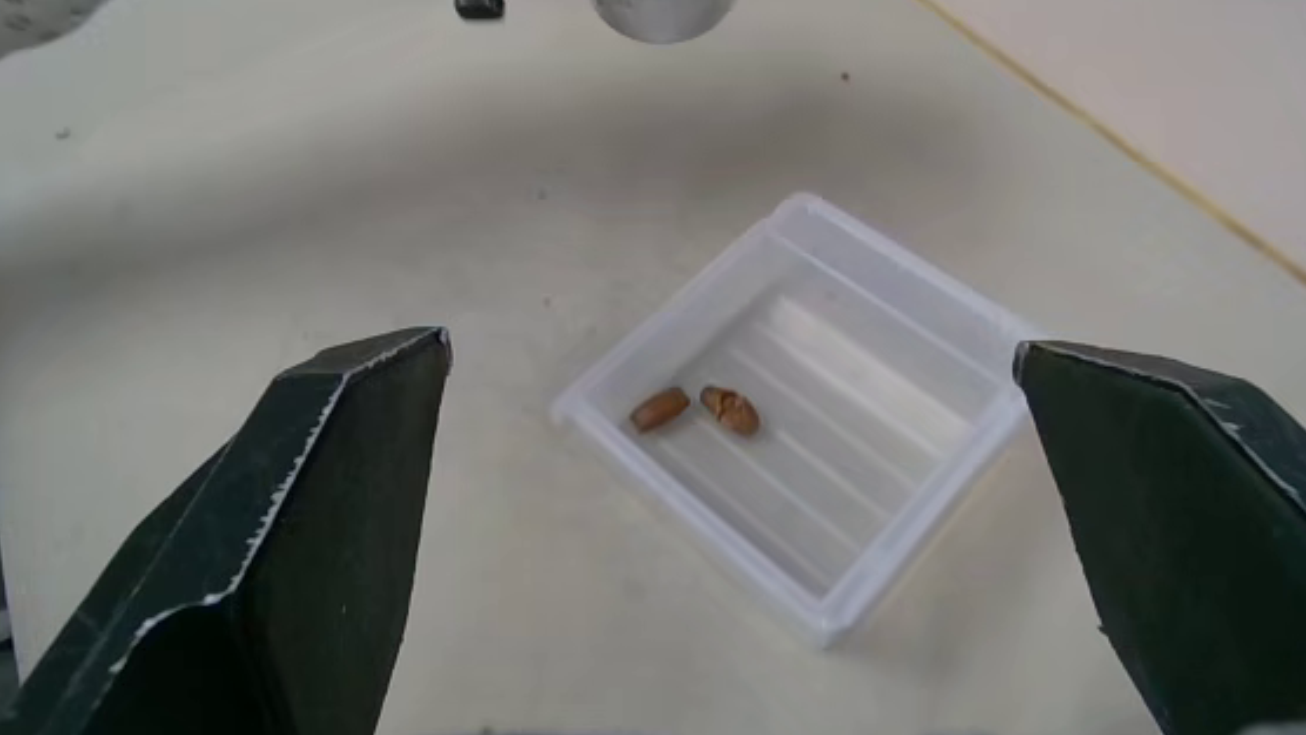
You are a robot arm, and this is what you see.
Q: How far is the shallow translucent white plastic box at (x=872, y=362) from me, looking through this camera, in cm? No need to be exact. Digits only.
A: 28
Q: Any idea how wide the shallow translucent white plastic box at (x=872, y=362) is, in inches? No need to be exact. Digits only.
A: 4
